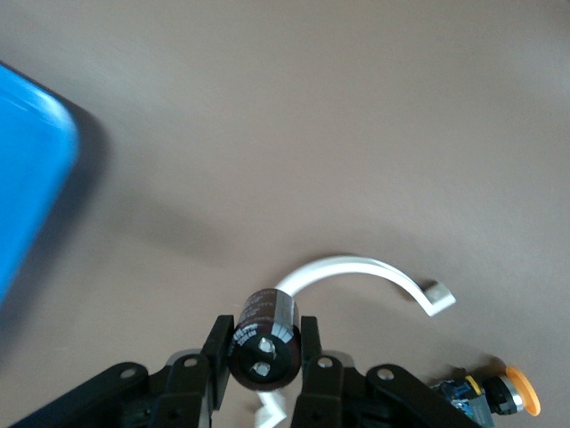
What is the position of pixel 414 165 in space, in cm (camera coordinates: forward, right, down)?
(28.6, 10.5, -4.4)

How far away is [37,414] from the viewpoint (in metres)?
0.091

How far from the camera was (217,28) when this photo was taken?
272mm

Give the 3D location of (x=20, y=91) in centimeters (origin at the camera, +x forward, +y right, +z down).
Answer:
(24.4, -19.0, -9.0)

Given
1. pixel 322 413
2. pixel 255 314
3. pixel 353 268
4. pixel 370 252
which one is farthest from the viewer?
pixel 370 252

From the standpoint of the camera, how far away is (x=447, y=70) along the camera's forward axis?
10.94 inches

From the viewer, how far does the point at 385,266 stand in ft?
0.934

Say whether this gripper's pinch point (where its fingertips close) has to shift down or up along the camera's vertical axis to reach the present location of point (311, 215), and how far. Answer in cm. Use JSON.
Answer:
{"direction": "up", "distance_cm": 6.4}

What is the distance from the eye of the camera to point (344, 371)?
0.117m

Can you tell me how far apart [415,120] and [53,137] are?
29.4 centimetres

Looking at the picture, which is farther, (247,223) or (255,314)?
(247,223)

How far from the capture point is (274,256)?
0.294m

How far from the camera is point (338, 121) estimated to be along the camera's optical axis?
281 mm

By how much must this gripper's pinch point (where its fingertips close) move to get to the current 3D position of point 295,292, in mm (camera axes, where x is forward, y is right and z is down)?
(114, 16, -2)

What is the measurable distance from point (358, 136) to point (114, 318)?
10.21 inches

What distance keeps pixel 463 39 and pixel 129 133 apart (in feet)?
0.920

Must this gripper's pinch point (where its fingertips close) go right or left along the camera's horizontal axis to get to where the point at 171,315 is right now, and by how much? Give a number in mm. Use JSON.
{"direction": "left", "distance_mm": 91}

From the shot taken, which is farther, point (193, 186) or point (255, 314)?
point (193, 186)

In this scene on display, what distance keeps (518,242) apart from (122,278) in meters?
0.342

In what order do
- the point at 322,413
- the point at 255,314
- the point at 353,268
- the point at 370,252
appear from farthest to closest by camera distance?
the point at 370,252
the point at 353,268
the point at 255,314
the point at 322,413

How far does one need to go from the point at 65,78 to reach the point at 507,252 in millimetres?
394

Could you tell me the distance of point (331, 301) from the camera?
0.299 m

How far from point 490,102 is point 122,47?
0.987 feet

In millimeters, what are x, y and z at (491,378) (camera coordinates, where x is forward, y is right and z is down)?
(298, 177, 140)

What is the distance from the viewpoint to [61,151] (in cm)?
25.0

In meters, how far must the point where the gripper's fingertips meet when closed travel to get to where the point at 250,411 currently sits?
0.185

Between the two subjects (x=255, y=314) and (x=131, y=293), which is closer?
(x=255, y=314)
